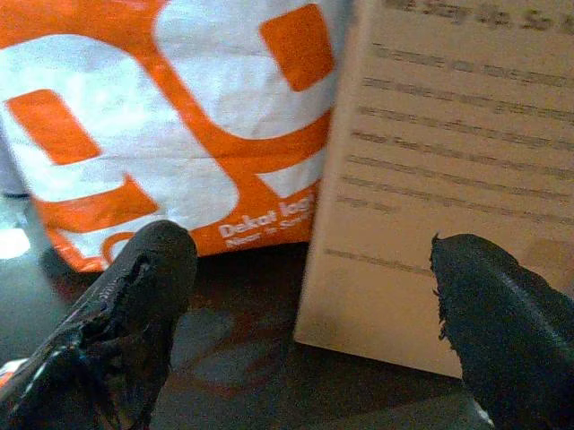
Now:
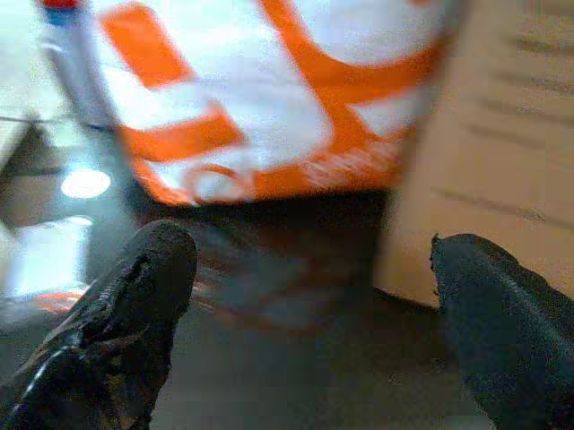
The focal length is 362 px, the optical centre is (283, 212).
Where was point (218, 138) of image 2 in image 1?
[134, 207]
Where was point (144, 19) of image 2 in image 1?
[51, 103]
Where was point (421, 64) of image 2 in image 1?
[312, 136]
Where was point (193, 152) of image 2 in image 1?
[111, 222]
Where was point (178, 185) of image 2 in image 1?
[97, 254]
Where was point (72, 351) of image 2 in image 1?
on the gripper
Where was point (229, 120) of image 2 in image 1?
[143, 191]
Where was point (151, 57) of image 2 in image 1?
[62, 137]
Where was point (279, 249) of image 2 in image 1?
[200, 309]
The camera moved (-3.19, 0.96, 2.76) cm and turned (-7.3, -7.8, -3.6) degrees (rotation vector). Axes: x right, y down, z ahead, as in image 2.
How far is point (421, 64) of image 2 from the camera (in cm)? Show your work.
Match in image 1: (312, 136)
Lens distortion: small
Corrected for the turn = (312, 136) rotated by (7.3, 7.8, 3.6) degrees = (371, 88)
Disparity in x = 371 − 421 = -50 px
Pixels from centre = 371 − 283 = 88 px
Depth = (focal length × move right − pixels from centre × move ahead) / disparity = (362 × (-3.19) − 88 × 2.76) / (-50) = (-1154.78 − 242.88) / (-50) = -1397.66 / (-50) = 28.0 cm
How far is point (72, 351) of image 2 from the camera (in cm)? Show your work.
Match in image 1: it moves with the camera, so can't triangulate
Depth ≈ 5.5 cm
